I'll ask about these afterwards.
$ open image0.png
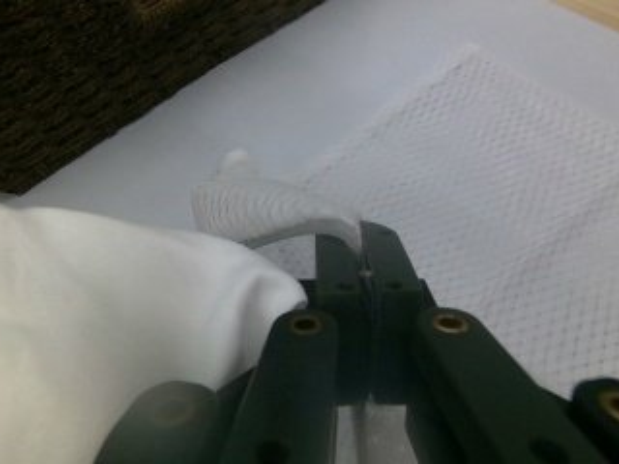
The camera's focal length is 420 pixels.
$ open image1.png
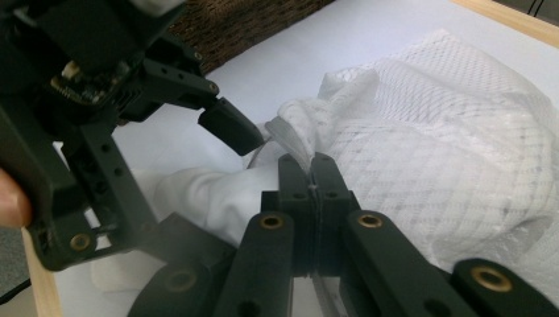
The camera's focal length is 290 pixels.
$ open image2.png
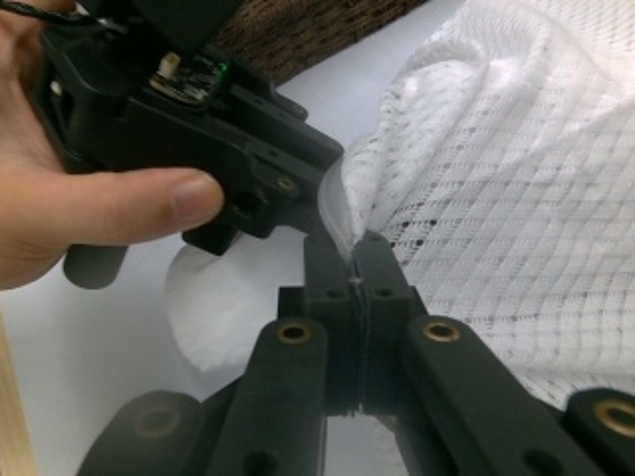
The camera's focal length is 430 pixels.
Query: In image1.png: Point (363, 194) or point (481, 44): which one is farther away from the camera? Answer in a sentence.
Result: Checking point (363, 194) against point (481, 44), the farther from the camera turns out to be point (481, 44).
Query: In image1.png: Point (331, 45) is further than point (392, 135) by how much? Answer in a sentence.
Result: Subtracting the depth of point (392, 135) from that of point (331, 45) gives 158 millimeters.
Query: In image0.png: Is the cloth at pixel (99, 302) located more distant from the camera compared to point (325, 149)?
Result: No
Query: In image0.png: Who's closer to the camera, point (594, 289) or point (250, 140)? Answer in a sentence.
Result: Comparing point (594, 289) with point (250, 140), the nearer to the camera is point (594, 289).
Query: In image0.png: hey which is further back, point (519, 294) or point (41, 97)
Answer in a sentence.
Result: Of the two, point (519, 294) and point (41, 97), the farther is point (41, 97).
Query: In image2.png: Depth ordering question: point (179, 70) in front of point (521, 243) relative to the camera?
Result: Yes
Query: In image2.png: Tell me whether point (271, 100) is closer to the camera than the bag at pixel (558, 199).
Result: No
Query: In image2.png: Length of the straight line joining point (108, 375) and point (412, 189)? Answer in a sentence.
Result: The vector from point (108, 375) to point (412, 189) has a length of 211 millimeters.
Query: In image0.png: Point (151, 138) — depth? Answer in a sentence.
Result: Seen from the camera, point (151, 138) lies at a depth of 314 millimeters.
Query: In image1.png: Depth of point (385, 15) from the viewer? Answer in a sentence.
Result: Relative to the camera, point (385, 15) sits at a depth of 347 millimeters.
